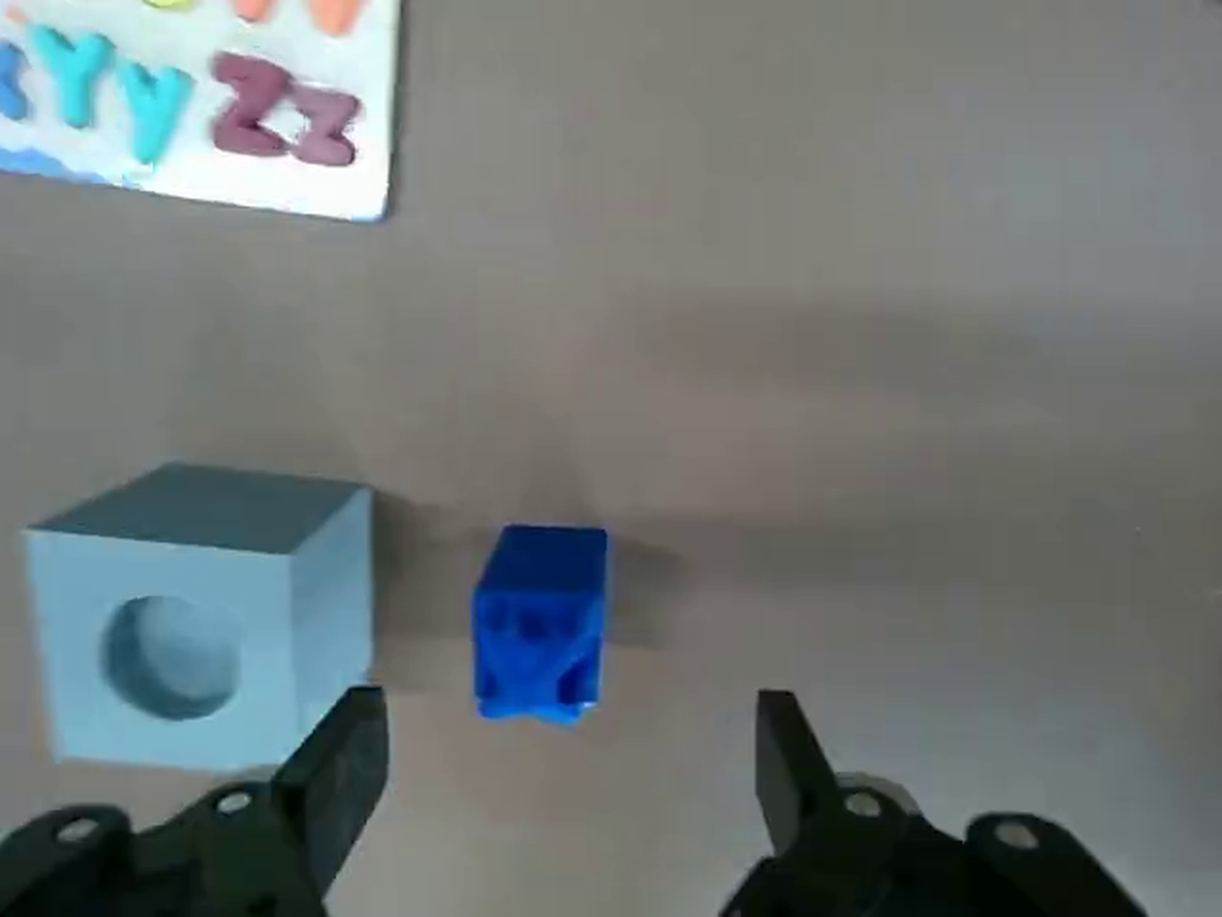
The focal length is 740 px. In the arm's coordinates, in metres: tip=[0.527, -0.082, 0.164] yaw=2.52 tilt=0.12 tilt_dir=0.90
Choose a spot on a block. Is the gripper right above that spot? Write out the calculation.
Block: pixel (201, 597)
Spot straight below the gripper: (603, 490)
Error right in the image ≈ -0.135 m
Error up in the image ≈ -0.017 m
Image right, in the arm's axes = (cos(yaw), sin(yaw)) = (cos(2.52), sin(2.52)) = (-0.813, 0.582)
Image up, in the arm's axes = (-sin(yaw), cos(yaw)) = (-0.582, -0.813)
Move = error right × image right + error up × image up = -0.135 × (-0.813, 0.582) + (-0.017) × (-0.582, -0.813) = (0.120, -0.065) m
Target = tip + move = (0.527, -0.082) + (0.120, -0.065) = (0.647, -0.147) m
Length of the move = √(0.120² + (-0.065)²) = 0.136 m
Lined up (within 0.02 m)? 0.136 ≥ 0.02, so no
